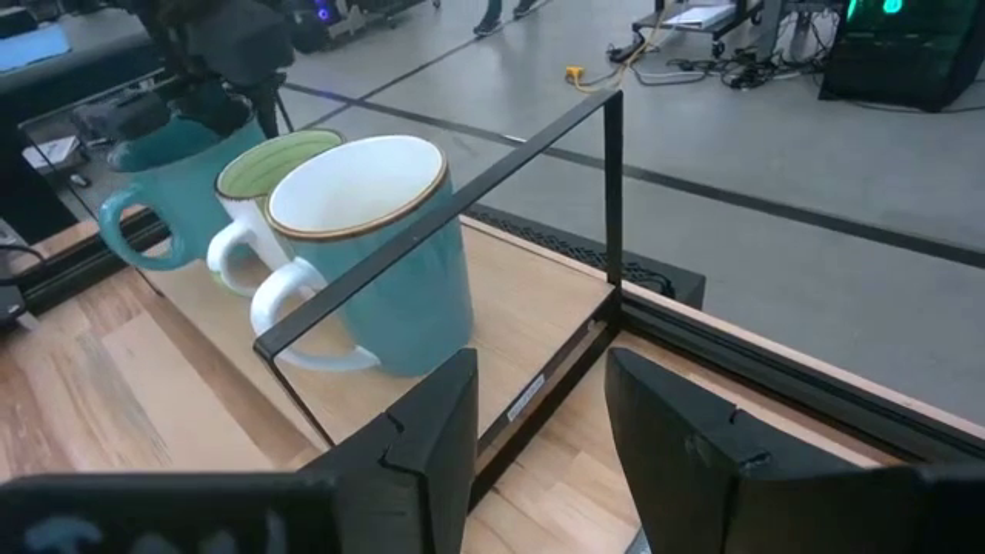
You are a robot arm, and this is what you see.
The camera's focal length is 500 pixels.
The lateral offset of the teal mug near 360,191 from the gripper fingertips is 0.083 m left.
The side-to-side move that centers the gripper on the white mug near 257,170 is 0.172 m left.
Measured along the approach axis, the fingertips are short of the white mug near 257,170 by 0.244 m.
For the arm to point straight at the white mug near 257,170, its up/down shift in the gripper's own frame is 0.008 m up.
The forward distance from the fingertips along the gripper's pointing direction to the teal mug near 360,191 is 0.171 m.
